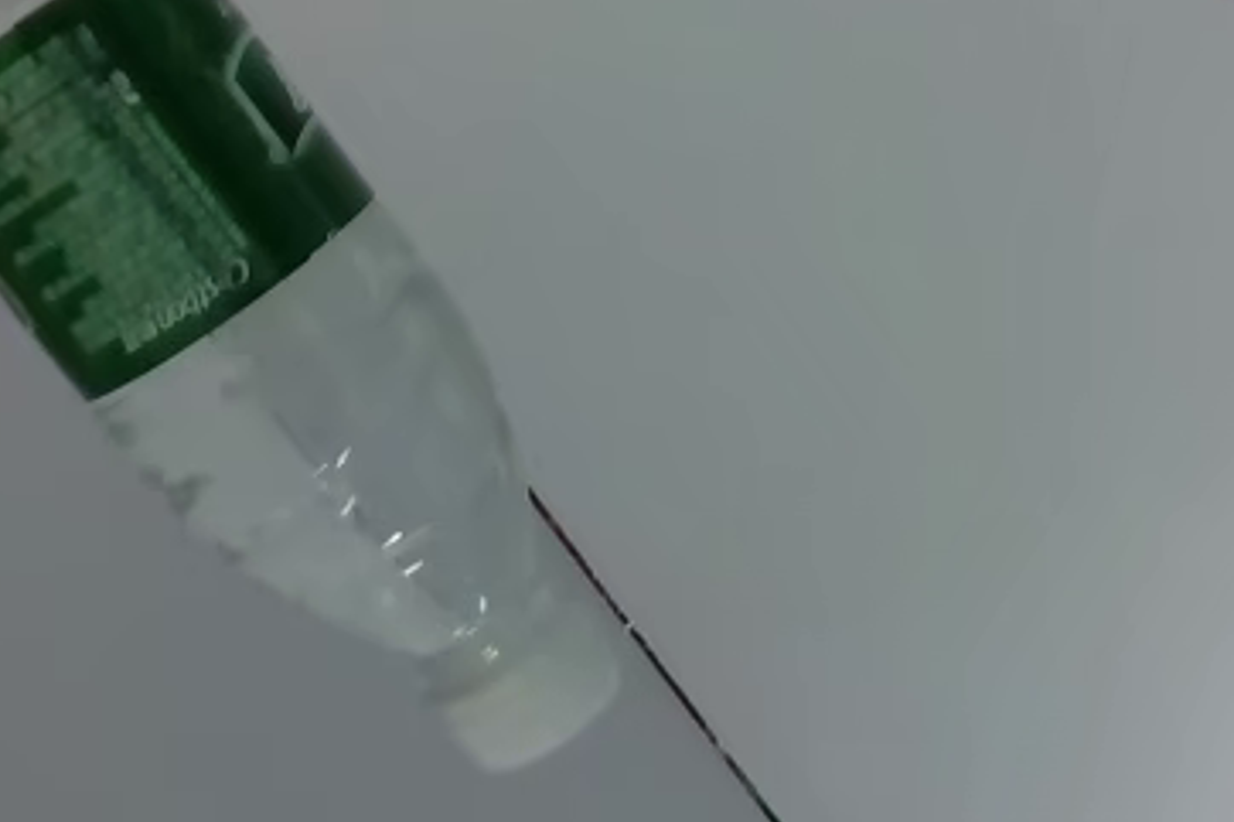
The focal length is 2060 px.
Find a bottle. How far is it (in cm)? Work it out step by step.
Pixel: (1, 5)
Edge pixels: (94, 401), (369, 195)
Apparent span = sqrt((369 - 94)^2 + (401 - 195)^2) = 344 px
Real span ≈ 5.5 cm
Depth = focal length * real span / apparent span = 2060 * 5.5 / 344 = 32.9 cm
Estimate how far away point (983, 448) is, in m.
0.94
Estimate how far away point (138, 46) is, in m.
0.32
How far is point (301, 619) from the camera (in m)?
0.83
